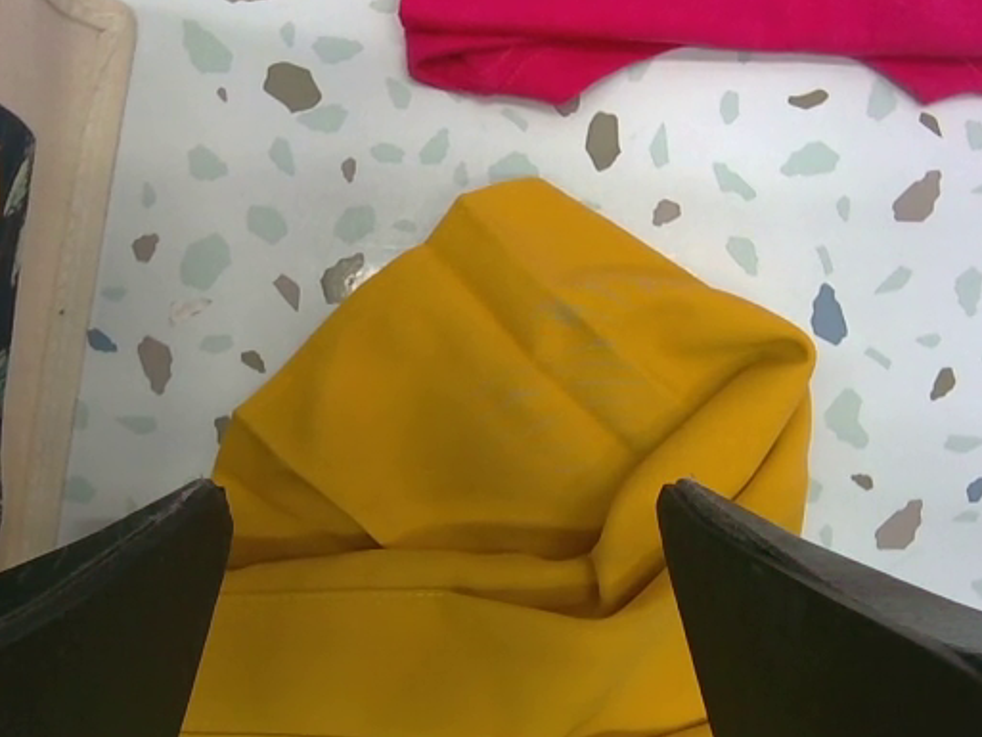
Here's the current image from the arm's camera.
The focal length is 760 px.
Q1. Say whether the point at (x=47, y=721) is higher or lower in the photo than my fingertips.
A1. The point at (x=47, y=721) is lower in the photo.

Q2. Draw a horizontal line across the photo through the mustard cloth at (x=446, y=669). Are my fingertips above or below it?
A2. In the photo, the fingertips are above the mustard cloth at (x=446, y=669).

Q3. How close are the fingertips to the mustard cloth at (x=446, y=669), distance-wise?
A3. Looks like 9.5 cm.

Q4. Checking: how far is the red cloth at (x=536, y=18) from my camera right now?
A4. Its depth is about 25.2 cm.

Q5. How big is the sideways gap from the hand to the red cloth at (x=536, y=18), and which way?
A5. That's 3.1 cm right.

